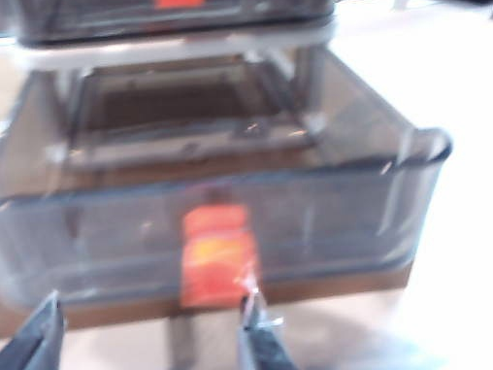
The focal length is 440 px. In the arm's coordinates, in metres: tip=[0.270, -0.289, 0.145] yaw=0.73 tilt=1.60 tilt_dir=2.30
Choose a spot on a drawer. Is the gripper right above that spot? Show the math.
Drawer: at (165, 29)
Going straight down, the gripper lands: below the picture
Offset right in the picture ≈ -0.002 m
Offset up in the picture ≈ 0.105 m
Picture right, in the arm's axes = (cos(yaw), sin(yaw)) = (cos(0.73), sin(0.73)) = (0.745, 0.667)
Picture up, in the arm's axes = (-sin(yaw), cos(yaw)) = (-0.667, 0.745)
Move = offset right × picture right + offset up × picture up = -0.002 × (0.745, 0.667) + 0.105 × (-0.667, 0.745) = (-0.072, 0.077) m
New position = tip + move = (0.270, -0.289) + (-0.072, 0.077) = (0.198, -0.212) m
Distance to move = √((-0.072)² + 0.077²) = 0.105 m
Lined up (within 0.02 m)? 0.105 ≥ 0.02, so no
